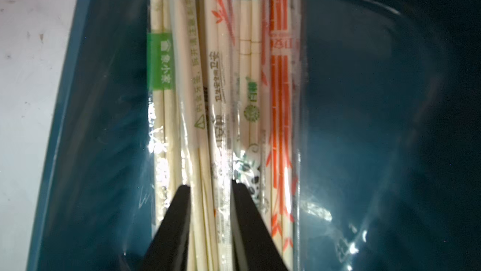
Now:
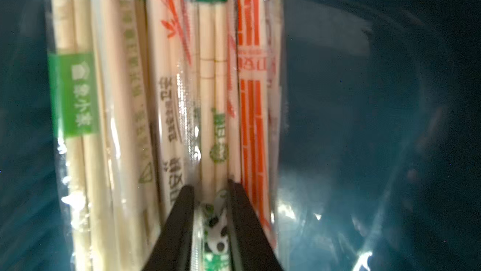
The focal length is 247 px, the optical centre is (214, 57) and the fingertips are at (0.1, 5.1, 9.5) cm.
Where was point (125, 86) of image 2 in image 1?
[187, 57]
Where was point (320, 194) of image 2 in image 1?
[338, 152]
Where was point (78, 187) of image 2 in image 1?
[160, 125]
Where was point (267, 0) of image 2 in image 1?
out of view
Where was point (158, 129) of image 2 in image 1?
[209, 90]
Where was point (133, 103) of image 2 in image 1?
[193, 70]
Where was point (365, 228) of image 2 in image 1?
[374, 183]
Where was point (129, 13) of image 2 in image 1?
[192, 8]
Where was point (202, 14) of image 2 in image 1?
[242, 5]
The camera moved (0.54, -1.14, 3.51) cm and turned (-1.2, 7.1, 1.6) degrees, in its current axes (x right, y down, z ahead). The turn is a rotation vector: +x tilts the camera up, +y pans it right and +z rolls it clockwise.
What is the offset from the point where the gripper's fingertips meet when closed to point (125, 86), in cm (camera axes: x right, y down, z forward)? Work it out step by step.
In image 1: (187, 57)
Lens distortion: small
With the camera's turn undone = (187, 57) rotated by (1.2, -7.1, -1.6) degrees = (155, 53)
Parallax in y = 53 - 86 = -33 px
Pixels from centre = 53 - 57 = -4 px
Depth = (focal length * move down - pixels from centre * move ahead) / parallax = (247 * (-1.14) - (-4) * 3.51) / (-33) = (-281.58 - (-14.04)) / (-33) = -267.54 / (-33) = 8.1 cm
Right of the camera = (x - centre x) * depth / focal length = (125 - 214) * 8.1 / 247 = -2.9 cm
Down from the camera = (y - centre y) * depth / focal length = (86 - 57) * 8.1 / 247 = 1.0 cm
From the fingertips = (right, down, depth) - fingertips = (-2.9, 1.0, 8.1) - (0.1, 5.1, 9.5) = (-3.0, -4.1, -1.4) cm
Would closing now pinch that exact spot? no
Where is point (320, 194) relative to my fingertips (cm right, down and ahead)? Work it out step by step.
In image 1: (338, 152)
Lens distortion: small
With the camera's turn undone = (338, 152) rotated by (1.2, -7.1, -1.6) degrees = (303, 138)
Parallax in y = 138 - 194 = -56 px
Pixels from centre = 138 - 57 = 81 px
Depth = (focal length * move down - pixels from centre * move ahead) / parallax = (247 * (-1.14) - 81 * 3.51) / (-56) = (-281.58 - 284.31) / (-56) = -565.89 / (-56) = 10.1 cm
Right of the camera: about 4.4 cm
Down from the camera: about 5.3 cm
From the fingertips = (right, down, depth) - fingertips = (4.4, 5.3, 10.1) - (0.1, 5.1, 9.5) = (4.3, 0.2, 0.6) cm
Would closing now pinch that exact spot? maybe
